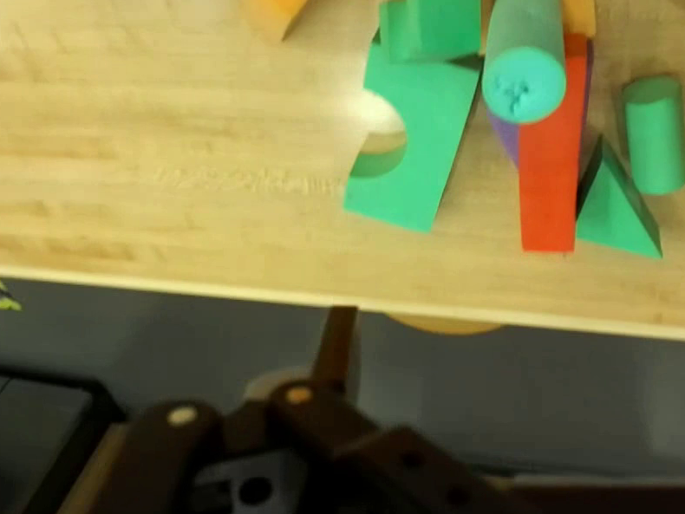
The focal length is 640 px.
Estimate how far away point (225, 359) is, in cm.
260.7
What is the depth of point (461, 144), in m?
0.483
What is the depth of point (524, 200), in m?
0.424
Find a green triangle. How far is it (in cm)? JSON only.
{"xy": [615, 224], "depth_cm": 46.7}
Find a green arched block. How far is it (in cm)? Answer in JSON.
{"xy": [400, 178], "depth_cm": 47.9}
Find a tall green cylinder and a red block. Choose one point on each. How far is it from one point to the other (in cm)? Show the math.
Tall green cylinder: pixel (654, 124), depth ≈ 40.8 cm
Red block: pixel (553, 134), depth ≈ 38.5 cm
Difference across the image ≈ 7.0 cm
Depth difference = 40.8 - 38.5 = 2.3 cm
Distance = sqrt(difference across the image^2 + depth difference^2) = sqrt(7.0^2 + 2.3^2) = 7.4 cm
